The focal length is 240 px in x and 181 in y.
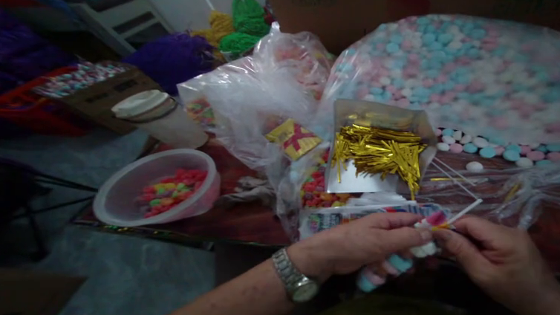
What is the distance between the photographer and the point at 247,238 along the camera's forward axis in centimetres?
41.0

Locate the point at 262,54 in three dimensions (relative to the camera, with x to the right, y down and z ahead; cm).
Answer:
(-3.3, -26.8, 48.7)

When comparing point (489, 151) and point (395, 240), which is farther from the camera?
point (489, 151)

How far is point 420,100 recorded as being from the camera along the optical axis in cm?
41.0

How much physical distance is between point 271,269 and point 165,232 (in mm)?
277

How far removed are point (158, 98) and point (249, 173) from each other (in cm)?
22.2

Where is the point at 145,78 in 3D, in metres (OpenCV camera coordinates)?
(-0.770, -0.651, 1.766)

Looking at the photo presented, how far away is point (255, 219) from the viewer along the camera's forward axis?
16.58 inches

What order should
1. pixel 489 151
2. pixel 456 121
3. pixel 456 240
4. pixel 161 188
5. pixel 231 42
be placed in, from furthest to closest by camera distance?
pixel 231 42
pixel 161 188
pixel 456 121
pixel 489 151
pixel 456 240

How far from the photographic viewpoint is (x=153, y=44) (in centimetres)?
205.5

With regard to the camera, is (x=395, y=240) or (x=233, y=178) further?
(x=233, y=178)

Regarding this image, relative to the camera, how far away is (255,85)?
0.49 m

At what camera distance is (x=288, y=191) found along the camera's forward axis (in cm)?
39.8

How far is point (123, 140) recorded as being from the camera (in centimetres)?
179.8

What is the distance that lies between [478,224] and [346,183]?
22.8 cm

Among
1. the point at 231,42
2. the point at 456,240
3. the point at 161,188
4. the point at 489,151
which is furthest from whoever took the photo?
the point at 231,42

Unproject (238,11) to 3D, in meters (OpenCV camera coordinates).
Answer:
(-0.274, -1.329, 1.718)

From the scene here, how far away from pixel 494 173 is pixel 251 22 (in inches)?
77.17

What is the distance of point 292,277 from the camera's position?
226 mm

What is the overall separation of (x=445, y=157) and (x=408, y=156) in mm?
74

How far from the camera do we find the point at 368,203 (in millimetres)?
334

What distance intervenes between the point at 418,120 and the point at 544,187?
0.801 feet
